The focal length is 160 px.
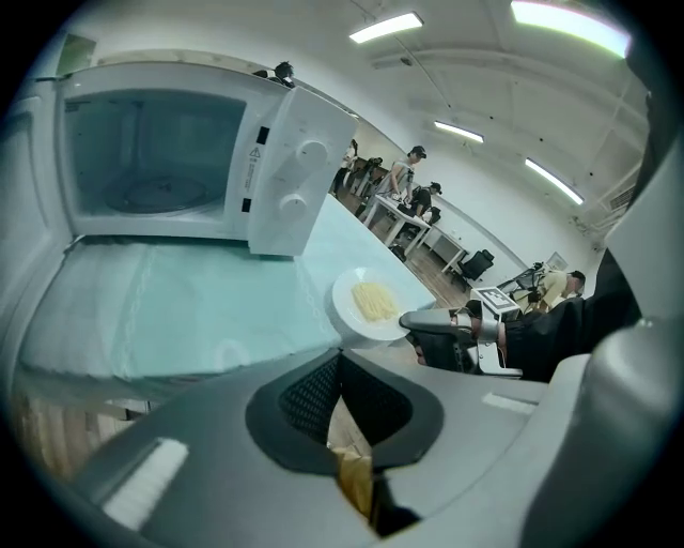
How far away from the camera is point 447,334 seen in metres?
0.20

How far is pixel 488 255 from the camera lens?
10.138 ft

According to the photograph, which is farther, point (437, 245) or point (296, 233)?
point (437, 245)

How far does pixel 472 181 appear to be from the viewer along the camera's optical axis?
329.5cm

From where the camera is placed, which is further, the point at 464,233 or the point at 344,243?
the point at 464,233

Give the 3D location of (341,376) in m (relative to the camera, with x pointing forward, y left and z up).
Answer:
(0.099, 0.000, -0.072)

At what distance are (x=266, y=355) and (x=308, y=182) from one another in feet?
0.75

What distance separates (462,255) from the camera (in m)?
3.56

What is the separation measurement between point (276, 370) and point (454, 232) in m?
5.10

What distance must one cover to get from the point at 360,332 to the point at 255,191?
0.25 meters

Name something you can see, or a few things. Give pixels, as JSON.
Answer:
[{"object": "white microwave", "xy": [159, 151]}, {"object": "plate", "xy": [369, 304]}]

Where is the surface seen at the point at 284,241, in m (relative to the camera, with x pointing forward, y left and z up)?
(0.258, 0.095, 0.049)

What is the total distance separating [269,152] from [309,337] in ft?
0.81

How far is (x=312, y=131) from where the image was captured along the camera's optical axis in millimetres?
157

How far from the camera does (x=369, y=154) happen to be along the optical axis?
4279 millimetres

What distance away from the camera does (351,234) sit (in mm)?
549

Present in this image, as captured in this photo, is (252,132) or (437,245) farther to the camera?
(437,245)

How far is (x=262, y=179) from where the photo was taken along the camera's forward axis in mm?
182
